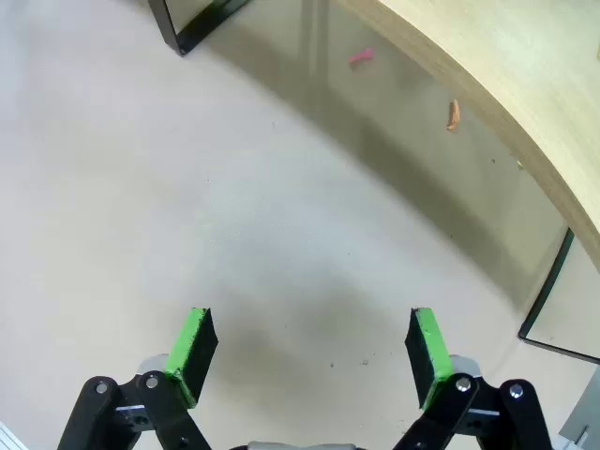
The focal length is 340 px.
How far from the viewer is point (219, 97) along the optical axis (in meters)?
0.249

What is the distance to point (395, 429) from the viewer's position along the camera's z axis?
25.0cm

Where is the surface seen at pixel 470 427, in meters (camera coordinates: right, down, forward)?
(0.051, 0.059, 0.081)

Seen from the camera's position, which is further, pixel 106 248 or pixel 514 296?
pixel 514 296

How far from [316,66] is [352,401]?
277 millimetres

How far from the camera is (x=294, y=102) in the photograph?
0.836ft

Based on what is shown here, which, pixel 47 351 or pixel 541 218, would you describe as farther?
pixel 541 218

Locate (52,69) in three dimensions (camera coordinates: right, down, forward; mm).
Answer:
(-236, -154, 233)

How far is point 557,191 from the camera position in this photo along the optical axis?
0.104 m

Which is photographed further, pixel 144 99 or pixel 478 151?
pixel 478 151

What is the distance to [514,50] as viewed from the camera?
10.0 centimetres

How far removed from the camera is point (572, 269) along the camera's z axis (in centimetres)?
27.8

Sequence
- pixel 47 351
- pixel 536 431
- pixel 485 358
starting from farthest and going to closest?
1. pixel 485 358
2. pixel 47 351
3. pixel 536 431

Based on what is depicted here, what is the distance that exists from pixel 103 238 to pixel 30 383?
0.543ft

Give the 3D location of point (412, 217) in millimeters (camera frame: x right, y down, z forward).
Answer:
(89, -11, 260)

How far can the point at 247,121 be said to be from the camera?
0.250 m

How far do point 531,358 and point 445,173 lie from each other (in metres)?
0.207

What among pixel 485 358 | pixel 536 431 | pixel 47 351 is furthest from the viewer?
pixel 485 358

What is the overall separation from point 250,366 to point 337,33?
28.7 cm

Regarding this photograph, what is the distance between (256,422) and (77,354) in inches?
6.24

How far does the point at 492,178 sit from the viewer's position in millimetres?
270

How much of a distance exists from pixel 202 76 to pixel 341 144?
127mm

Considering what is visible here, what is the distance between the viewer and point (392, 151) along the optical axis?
0.261 meters
